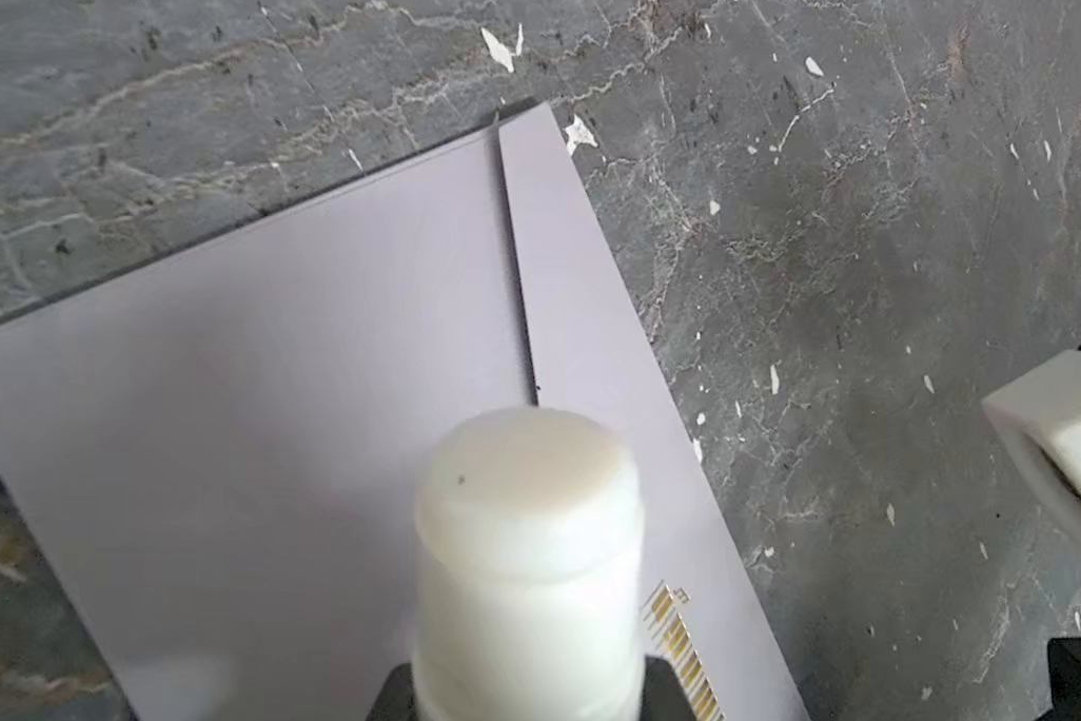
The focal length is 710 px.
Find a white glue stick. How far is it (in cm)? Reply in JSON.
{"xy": [529, 515], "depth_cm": 6.3}
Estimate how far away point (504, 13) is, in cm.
15.2
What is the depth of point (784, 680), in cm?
16.7
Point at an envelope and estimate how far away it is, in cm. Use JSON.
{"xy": [207, 414], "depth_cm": 10.4}
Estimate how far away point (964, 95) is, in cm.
29.7
